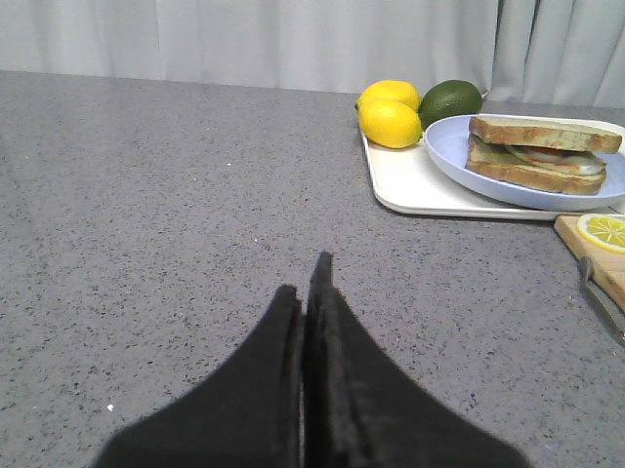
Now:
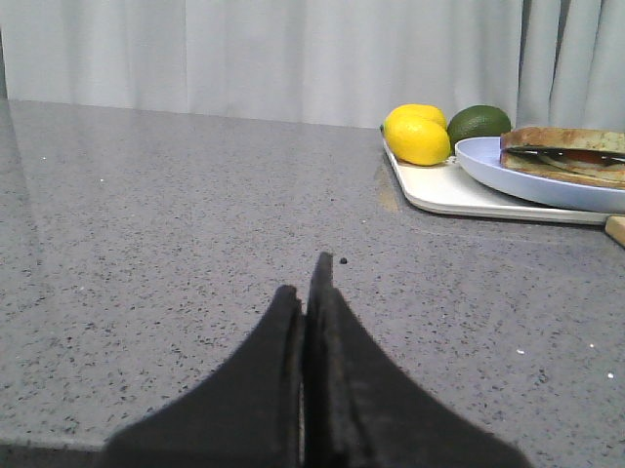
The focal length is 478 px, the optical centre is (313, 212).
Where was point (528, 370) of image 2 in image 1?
[462, 396]
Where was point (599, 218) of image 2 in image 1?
[549, 216]
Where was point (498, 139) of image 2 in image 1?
[468, 120]
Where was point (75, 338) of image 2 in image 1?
[83, 383]
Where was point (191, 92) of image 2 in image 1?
[165, 57]
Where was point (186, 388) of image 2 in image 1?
hidden
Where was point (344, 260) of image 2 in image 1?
hidden
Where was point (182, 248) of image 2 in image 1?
[168, 270]
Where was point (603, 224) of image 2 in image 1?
[552, 221]
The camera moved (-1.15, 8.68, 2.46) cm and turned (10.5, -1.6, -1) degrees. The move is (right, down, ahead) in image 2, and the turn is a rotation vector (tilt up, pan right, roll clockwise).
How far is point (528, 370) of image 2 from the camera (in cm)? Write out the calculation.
Same point in image 1: (462, 396)
Lens distortion: small
Corrected for the turn = (462, 396) rotated by (-10.5, 1.6, 1) degrees = (488, 511)
Shift in y = 511 - 370 = 141 px
Pixels from centre = 511 - 212 = 299 px
Depth = (focal length × move down - pixels from centre × move ahead) / shift = (478 × 8.68 - 299 × 2.46) / 141 = (4149.04 - 735.54) / 141 = 3413.5 / 141 = 24.2 cm
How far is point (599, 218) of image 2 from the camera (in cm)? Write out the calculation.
Same point in image 1: (549, 216)
Lens distortion: small
Corrected for the turn = (549, 216) rotated by (-10.5, 1.6, 1) degrees = (570, 310)
Shift in y = 310 - 218 = 92 px
Pixels from centre = 310 - 212 = 98 px
Depth = (focal length × move down - pixels from centre × move ahead) / shift = (478 × 8.68 - 98 × 2.46) / 92 = (4149.04 - 241.08) / 92 = 3907.96 / 92 = 42.5 cm
